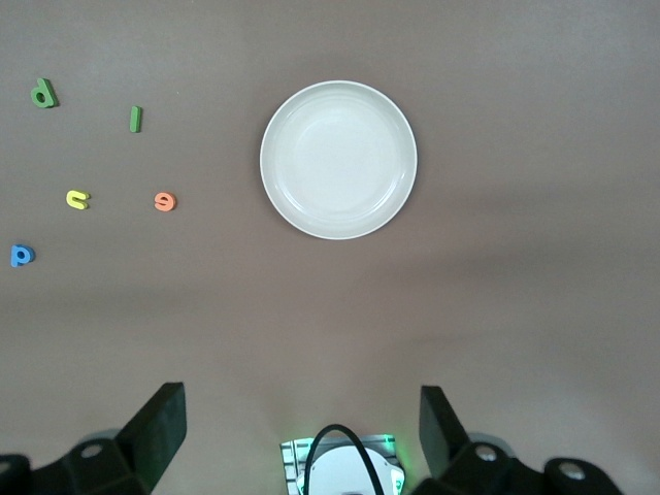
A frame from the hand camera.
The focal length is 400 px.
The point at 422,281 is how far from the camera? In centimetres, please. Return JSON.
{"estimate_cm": 58.3}
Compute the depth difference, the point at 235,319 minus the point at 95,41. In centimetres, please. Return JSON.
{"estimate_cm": 12.8}
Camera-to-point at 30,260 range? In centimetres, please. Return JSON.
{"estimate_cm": 56.0}
